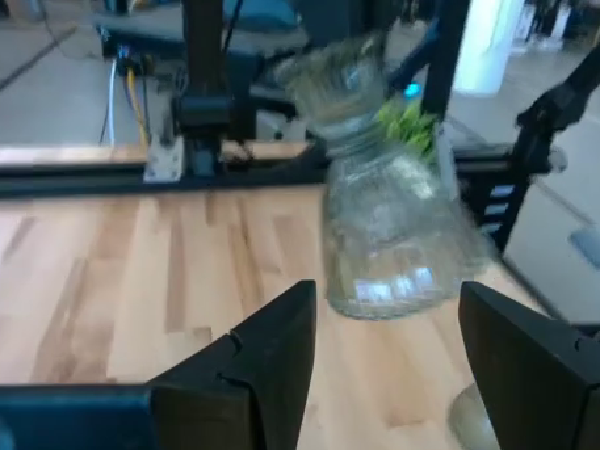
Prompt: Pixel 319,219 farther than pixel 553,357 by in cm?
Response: 54.0

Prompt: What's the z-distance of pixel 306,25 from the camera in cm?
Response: 16.1

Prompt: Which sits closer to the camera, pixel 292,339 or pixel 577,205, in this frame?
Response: pixel 292,339

